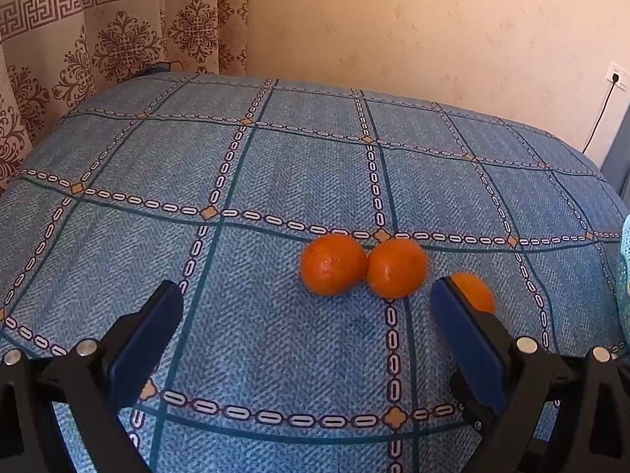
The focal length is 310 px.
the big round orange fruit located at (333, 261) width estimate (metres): 0.04
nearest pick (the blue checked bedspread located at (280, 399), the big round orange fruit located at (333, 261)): blue checked bedspread
